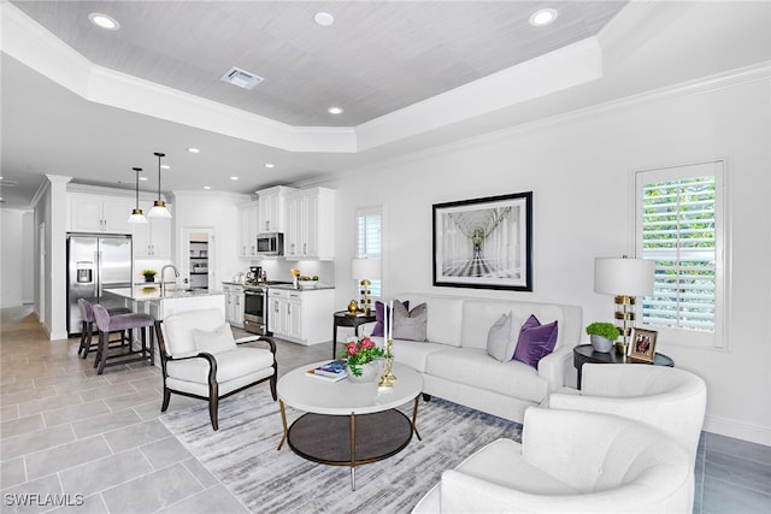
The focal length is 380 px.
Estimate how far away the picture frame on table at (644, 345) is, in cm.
281.1
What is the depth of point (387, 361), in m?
2.834
